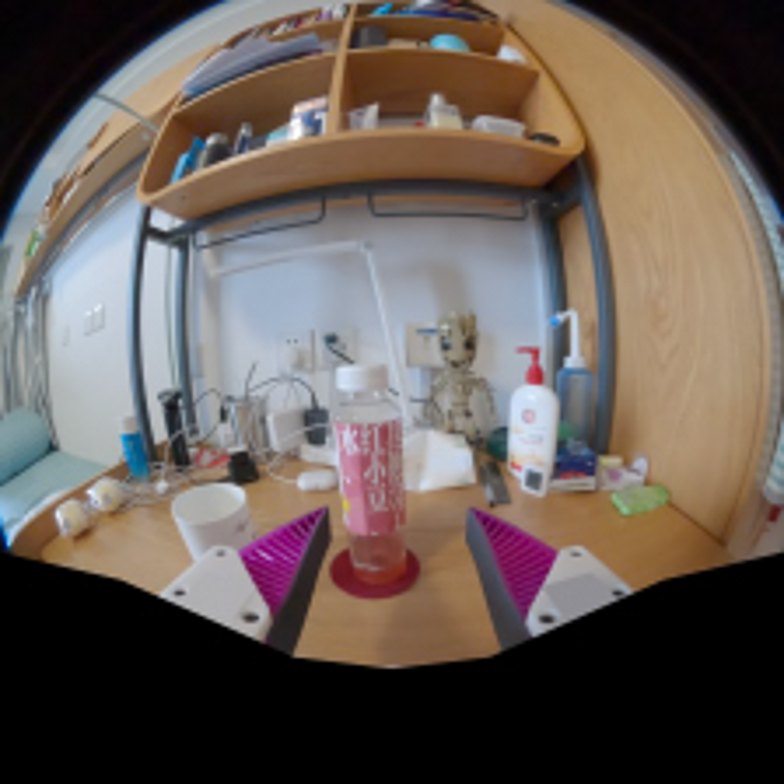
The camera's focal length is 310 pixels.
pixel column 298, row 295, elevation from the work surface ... 31.5cm.
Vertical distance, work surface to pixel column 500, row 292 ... 30.4cm.
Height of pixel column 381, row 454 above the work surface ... 13.5cm.
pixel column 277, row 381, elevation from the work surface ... 13.8cm.
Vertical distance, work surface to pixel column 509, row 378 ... 12.2cm.
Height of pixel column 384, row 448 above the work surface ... 13.9cm.
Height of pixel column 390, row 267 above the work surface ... 35.7cm.
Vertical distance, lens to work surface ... 21.6cm.
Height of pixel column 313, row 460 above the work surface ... 0.0cm.
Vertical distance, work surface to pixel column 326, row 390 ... 11.3cm.
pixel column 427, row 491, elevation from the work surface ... 0.0cm.
